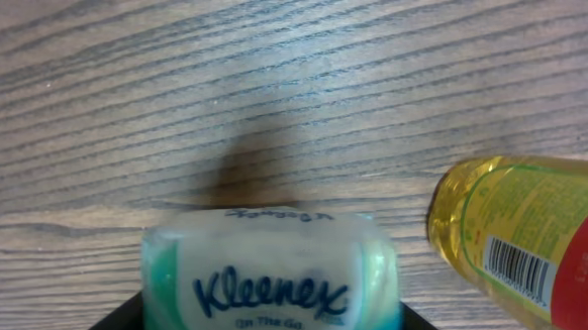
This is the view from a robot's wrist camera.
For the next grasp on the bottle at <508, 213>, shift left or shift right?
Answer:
right
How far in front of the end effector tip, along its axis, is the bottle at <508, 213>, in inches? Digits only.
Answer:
1.4
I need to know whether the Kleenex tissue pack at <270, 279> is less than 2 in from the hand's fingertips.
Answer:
Yes.
